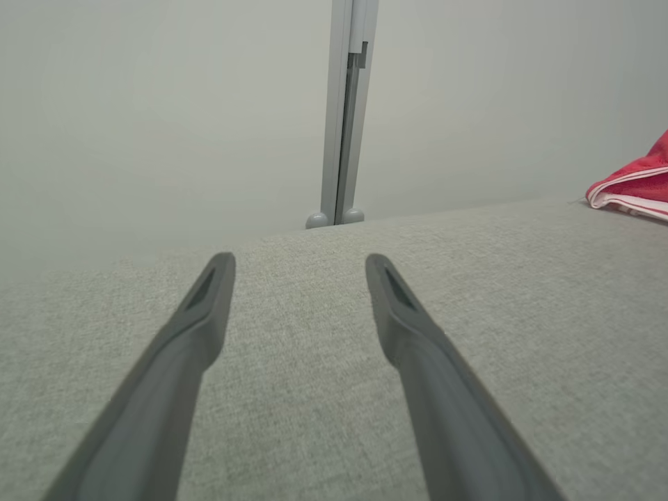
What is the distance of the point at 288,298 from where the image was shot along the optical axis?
0.186 m

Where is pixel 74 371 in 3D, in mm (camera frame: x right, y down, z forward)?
(-110, 52, 136)

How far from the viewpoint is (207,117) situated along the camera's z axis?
448 millimetres

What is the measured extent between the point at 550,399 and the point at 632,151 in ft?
3.115

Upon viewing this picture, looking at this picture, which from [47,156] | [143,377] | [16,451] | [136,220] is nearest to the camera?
[143,377]

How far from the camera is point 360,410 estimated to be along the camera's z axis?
0.422 feet

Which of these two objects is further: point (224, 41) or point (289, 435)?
point (224, 41)

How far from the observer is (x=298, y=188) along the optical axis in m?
0.550

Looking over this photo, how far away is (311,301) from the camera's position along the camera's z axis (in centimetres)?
18.5

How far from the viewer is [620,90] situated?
700 mm

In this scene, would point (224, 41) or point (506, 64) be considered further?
point (506, 64)

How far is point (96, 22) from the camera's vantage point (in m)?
0.353

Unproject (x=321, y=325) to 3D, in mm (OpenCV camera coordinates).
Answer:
(-6, 37, 168)

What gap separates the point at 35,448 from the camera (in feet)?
0.349

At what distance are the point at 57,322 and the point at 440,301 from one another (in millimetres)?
202

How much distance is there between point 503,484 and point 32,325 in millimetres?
209

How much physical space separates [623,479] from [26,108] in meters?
0.581

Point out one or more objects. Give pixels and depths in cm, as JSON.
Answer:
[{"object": "pale wall", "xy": [74, 105], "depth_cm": 38.3}]
